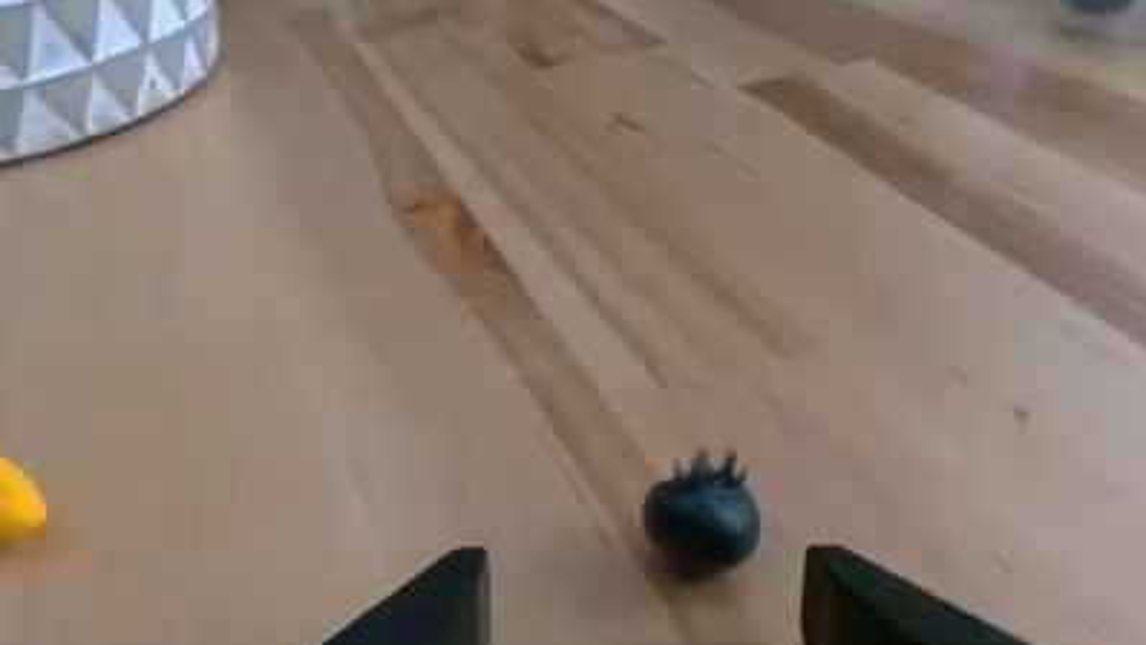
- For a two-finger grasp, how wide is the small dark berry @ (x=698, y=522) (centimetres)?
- 1.4 cm
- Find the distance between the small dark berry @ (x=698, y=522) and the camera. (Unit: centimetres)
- 11.4 cm
